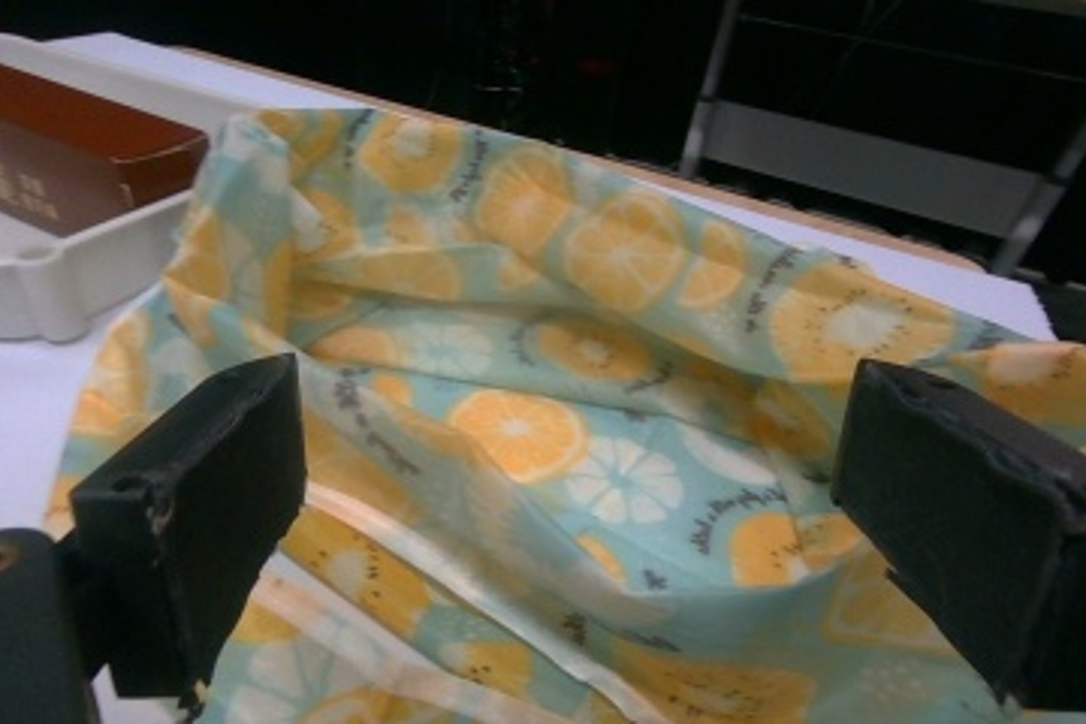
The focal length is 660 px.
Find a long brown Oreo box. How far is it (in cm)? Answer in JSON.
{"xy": [31, 143], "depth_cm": 28.4}
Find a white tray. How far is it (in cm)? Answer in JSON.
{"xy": [22, 282], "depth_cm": 23.8}
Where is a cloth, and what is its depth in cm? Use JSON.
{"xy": [580, 354], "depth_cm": 27.3}
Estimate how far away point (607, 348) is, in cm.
27.6
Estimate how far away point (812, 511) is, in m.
0.224
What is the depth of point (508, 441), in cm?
23.9
